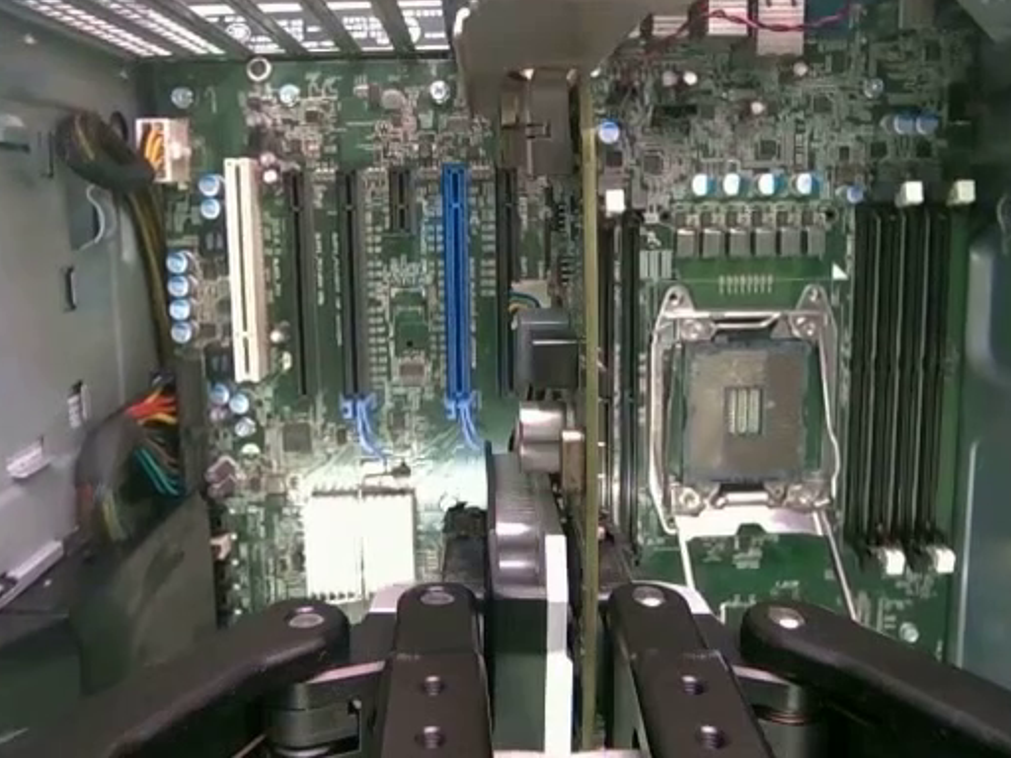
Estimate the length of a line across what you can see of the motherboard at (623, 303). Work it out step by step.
Real size ≈ 31.6 cm
Edge pixels: (170, 279), (961, 321)
Apparent size = √((961 - 170)² + (321 - 279)²) = 792 px
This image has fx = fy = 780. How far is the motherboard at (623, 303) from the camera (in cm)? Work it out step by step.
Depth = focal length · real size / apparent size = 780 · 31.6 / 792 = 31.1 cm
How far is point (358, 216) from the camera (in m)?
0.30
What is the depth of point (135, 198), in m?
0.29
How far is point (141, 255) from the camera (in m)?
0.30
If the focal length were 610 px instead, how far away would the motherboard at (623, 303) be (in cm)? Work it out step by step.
Depth = focal length · real size / apparent size = 610 · 31.6 / 792 = 24.3 cm
